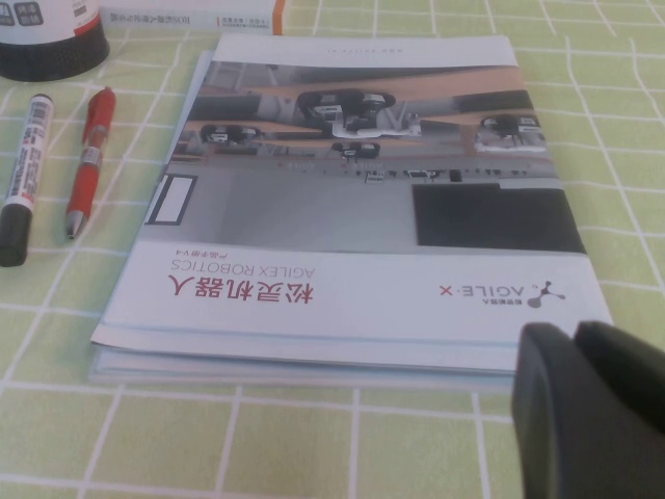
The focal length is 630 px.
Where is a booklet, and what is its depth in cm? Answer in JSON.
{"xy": [353, 208], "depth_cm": 32.0}
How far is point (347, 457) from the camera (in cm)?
23.0
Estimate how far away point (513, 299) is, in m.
0.275
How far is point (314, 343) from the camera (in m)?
0.260
